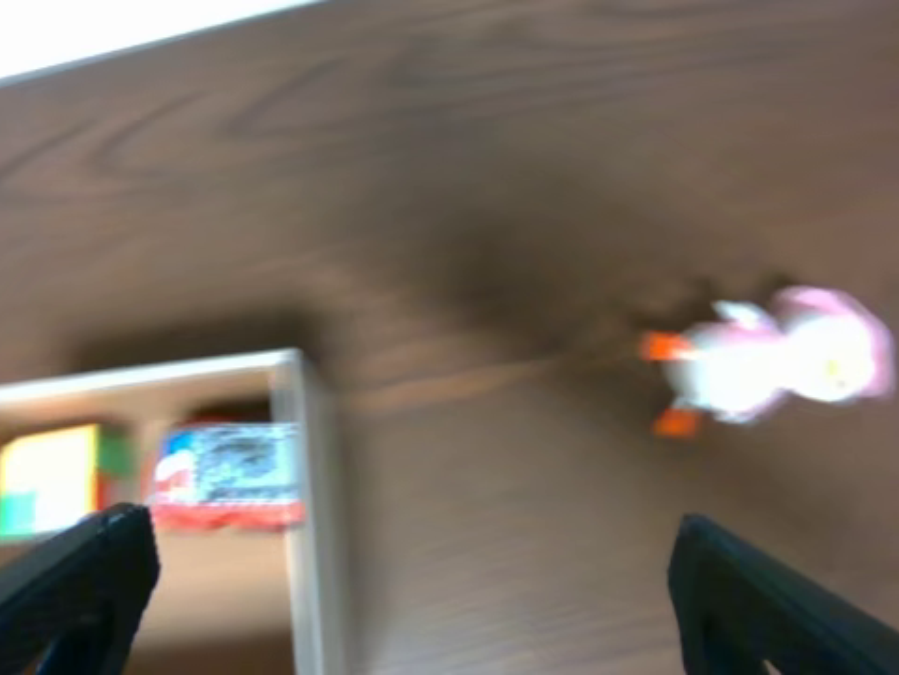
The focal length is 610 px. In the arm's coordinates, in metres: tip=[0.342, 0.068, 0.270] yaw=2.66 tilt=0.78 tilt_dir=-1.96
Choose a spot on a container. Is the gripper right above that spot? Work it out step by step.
Container: pixel (250, 600)
Spot straight below the gripper: (450, 558)
Gap right in the picture ≈ -0.117 m
Gap up in the picture ≈ -0.024 m
Picture right, in the arm's axes = (cos(yaw), sin(yaw)) = (cos(2.66), sin(2.66)) = (-0.886, 0.463)
Picture up, in the arm's axes = (-sin(yaw), cos(yaw)) = (-0.463, -0.886)
Move = gap right * picture right + gap up * picture up = -0.117 * (-0.886, 0.463) + (-0.024) * (-0.463, -0.886) = (0.115, -0.033) m
Target = tip + move = (0.342, 0.068) + (0.115, -0.033) = (0.457, 0.035) m
Length of the move = sqrt(0.115^2 + (-0.033)^2) = 0.120 m
Lined up (within 0.02 m)? 0.120 >= 0.02, so no
